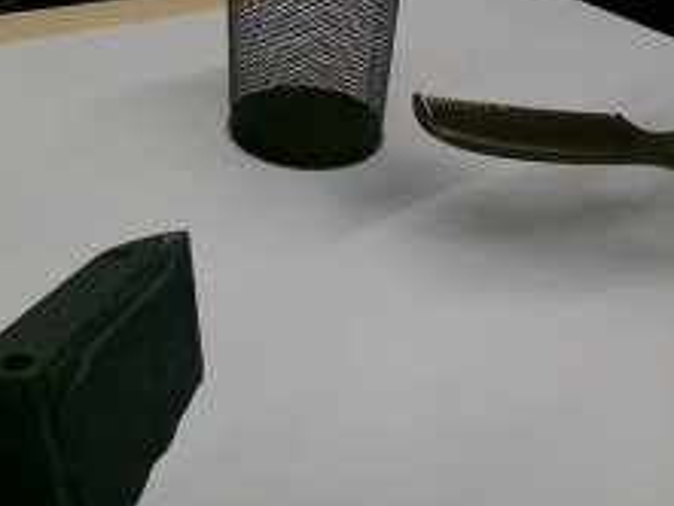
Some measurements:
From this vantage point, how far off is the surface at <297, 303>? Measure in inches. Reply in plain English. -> The surface at <297, 303> appears at a camera distance of 10.4 inches.
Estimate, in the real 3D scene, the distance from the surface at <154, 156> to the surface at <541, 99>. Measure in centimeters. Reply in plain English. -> The estimated distance from the surface at <541, 99> to the surface at <154, 156> is 25.3 centimeters.
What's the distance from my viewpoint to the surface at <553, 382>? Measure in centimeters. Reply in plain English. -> The distance between the lens and the surface at <553, 382> is 23.8 centimeters.
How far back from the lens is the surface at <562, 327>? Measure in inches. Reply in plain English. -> Along the camera's viewing axis, the surface at <562, 327> is 10.3 inches out.
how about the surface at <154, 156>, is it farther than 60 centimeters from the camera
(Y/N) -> N.
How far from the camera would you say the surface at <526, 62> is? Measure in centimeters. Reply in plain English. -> The estimated depth of the surface at <526, 62> from the camera is 48.6 centimeters.
